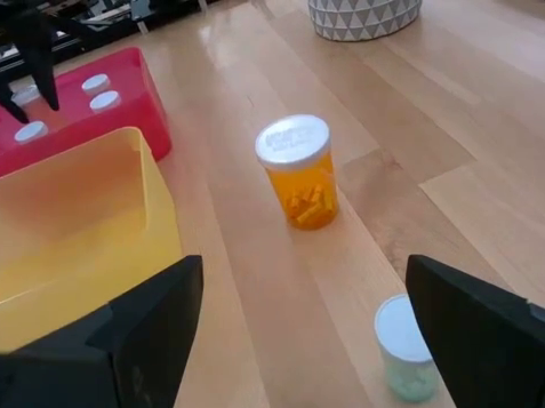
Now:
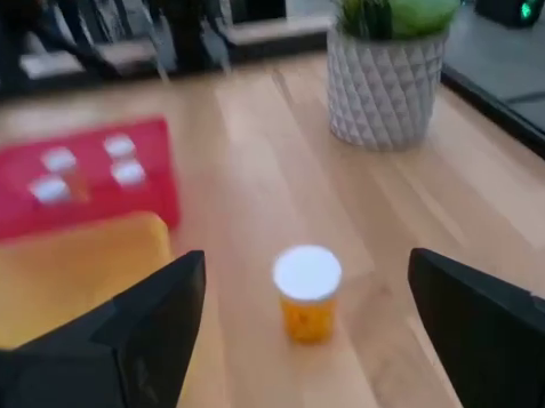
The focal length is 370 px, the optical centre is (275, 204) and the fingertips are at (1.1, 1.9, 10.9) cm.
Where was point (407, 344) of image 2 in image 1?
[421, 209]
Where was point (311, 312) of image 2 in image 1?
[308, 192]
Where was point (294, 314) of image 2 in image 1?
[292, 200]
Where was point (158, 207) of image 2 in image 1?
[138, 124]
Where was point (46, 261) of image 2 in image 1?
[30, 194]
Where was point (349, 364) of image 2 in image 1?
[360, 238]
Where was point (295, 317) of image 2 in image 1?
[293, 202]
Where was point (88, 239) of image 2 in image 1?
[69, 163]
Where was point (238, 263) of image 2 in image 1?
[233, 172]
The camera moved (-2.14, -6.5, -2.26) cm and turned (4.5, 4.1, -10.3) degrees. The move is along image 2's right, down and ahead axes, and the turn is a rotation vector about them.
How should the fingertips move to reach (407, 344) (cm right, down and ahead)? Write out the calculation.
Same point in image 1: (421, 209)
Lens distortion: small
With the camera's turn undone = (421, 209) rotated by (-4.5, -4.1, 10.3) degrees = (386, 261)
Disparity in y = 261 - 344 = -83 px
Pixels from centre = 261 - 204 = 57 px
Depth = (focal length · move down - pixels from centre · move ahead) / disparity = (370 · (-6.5) - 57 · (-2.26)) / (-83) = (-2405 - (-128.82)) / (-83) = -2276.18 / (-83) = 27.4 cm
Right of the camera ≈ 9.8 cm
Down from the camera ≈ 10.5 cm
Offset = (right, down, depth) - fingertips = (9.8, 10.5, 27.4) - (1.1, 1.9, 10.9) = (8.7, 8.6, 16.5) cm
Would closing now pinch that exact spot? no
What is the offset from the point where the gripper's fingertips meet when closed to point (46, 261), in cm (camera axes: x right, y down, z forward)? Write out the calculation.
Same point in image 1: (30, 194)
Lens distortion: small
With the camera's turn undone = (30, 194) rotated by (-4.5, -4.1, 10.3) degrees = (-5, 175)
Disparity in y = 175 - 261 = -86 px
Pixels from centre = 175 - 204 = -29 px
Depth = (focal length · move down - pixels from centre · move ahead) / disparity = (370 · (-6.5) - (-29) · (-2.26)) / (-86) = (-2405 - 65.54) / (-86) = -2470.54 / (-86) = 28.7 cm
Right of the camera ≈ -18.0 cm
Down from the camera ≈ 4.5 cm
Offset = (right, down, depth) - fingertips = (-18.0, 4.5, 28.7) - (1.1, 1.9, 10.9) = (-19.1, 2.6, 17.8) cm
Would closing now pinch that exact spot? no
